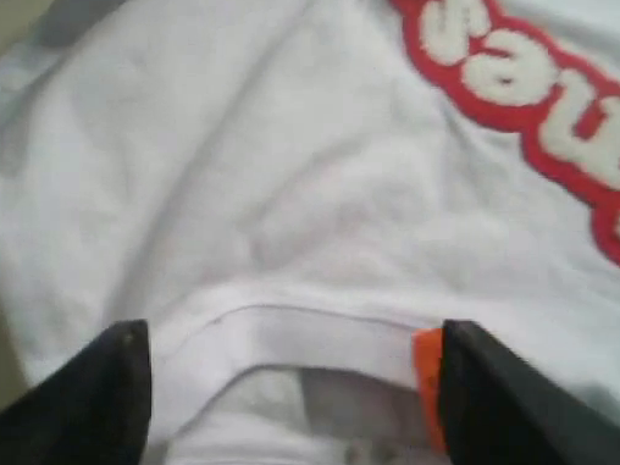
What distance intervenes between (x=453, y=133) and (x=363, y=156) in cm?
4.3

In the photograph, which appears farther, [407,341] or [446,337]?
[407,341]

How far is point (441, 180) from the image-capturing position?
0.800ft

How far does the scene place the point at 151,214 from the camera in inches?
8.21

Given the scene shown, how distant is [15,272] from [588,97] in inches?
9.69

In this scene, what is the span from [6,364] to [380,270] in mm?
129

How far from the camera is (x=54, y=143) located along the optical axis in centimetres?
20.7

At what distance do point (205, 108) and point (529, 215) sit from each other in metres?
0.136

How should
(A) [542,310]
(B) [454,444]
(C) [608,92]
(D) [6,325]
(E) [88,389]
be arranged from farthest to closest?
(C) [608,92], (A) [542,310], (D) [6,325], (B) [454,444], (E) [88,389]

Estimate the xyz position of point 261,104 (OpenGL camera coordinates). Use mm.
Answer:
(-19, 51, -237)

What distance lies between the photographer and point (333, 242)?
22.5 cm

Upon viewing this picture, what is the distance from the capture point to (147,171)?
0.213 metres

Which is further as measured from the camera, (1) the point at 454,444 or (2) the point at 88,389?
(1) the point at 454,444

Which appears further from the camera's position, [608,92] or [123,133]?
[608,92]

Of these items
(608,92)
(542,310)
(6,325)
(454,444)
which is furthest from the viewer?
(608,92)

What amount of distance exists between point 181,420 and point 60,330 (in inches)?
1.84

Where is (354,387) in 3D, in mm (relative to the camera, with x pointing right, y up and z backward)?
(15, -51, -204)

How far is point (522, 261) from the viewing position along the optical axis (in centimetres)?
23.7

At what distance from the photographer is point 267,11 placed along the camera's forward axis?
0.251 metres

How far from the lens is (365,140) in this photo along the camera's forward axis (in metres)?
0.242

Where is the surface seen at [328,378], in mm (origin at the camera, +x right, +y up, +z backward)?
(6, -49, -204)

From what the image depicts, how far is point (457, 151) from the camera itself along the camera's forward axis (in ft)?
0.823

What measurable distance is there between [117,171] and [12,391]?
0.078 metres
